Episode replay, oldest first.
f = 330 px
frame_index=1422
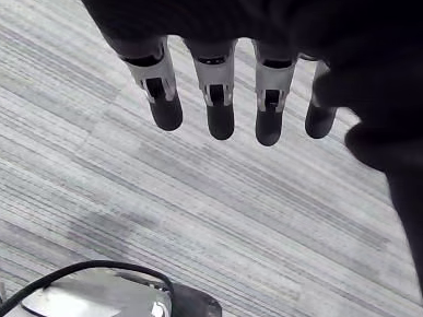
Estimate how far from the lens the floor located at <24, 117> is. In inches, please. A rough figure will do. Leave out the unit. 23
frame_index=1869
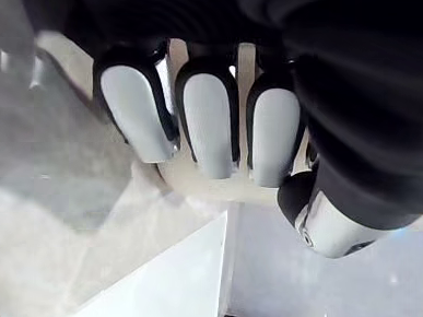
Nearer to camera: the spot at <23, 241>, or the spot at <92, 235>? spot at <23, 241>
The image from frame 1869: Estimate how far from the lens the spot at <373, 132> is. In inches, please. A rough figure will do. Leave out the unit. 2
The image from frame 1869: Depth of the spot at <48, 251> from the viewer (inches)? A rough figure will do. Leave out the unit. 4
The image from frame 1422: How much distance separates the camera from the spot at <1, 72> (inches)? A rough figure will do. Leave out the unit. 24
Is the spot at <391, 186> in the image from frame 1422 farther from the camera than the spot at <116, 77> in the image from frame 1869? nope
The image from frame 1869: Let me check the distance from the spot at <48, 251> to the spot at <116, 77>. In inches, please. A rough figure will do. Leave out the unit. 2
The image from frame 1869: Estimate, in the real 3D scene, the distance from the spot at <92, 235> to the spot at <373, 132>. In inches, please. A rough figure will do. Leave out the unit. 4
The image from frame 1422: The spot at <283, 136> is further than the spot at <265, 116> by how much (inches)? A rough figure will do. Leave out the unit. 21
